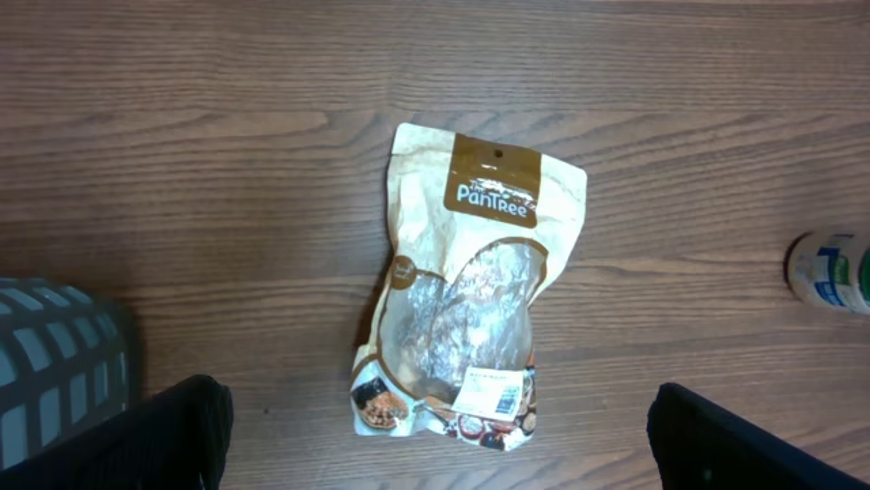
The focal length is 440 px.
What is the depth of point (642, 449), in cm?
37.5
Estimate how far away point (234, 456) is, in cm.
32.3
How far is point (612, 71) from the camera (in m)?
0.361
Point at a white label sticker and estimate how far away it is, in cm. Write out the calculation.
Location: (491, 394)
Endpoints: (484, 416), (491, 369)
Size in pixels = √((491 - 484)² + (416 - 369)²) = 48 px
Physical size ≈ 3.5 cm
Depth = focal length · physical size / size in pixels = 440 · 3.5 / 48 = 32.1 cm
